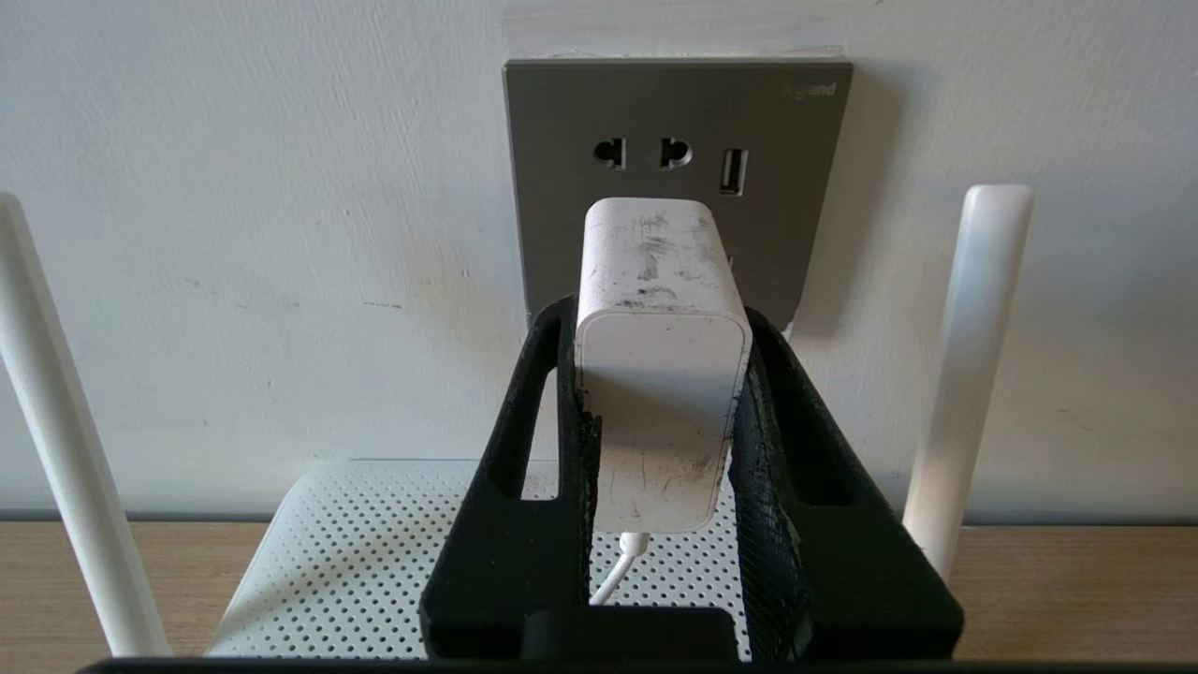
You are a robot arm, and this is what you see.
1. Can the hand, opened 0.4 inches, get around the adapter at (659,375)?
nope
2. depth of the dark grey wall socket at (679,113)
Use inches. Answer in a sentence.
The range from the camera to the dark grey wall socket at (679,113) is 6.5 inches.
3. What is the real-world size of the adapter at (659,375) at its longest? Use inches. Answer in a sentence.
End to end, the adapter at (659,375) spans about 2.7 inches.
